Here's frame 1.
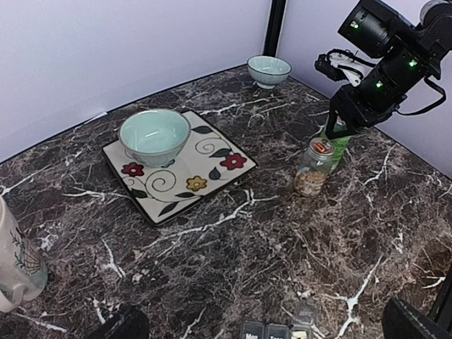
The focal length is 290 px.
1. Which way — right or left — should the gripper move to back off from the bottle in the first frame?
left
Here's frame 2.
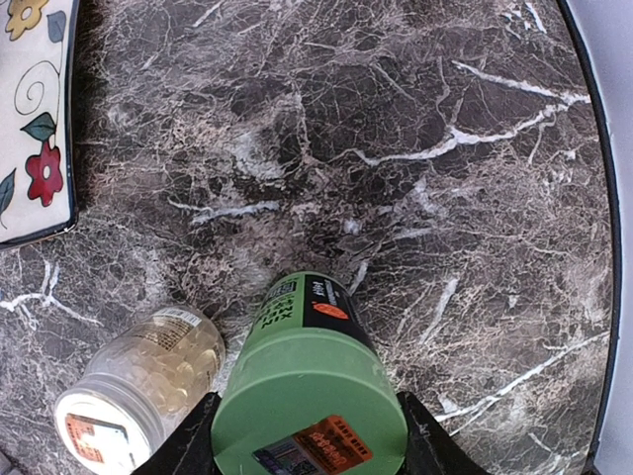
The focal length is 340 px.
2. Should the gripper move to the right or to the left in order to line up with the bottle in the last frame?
left
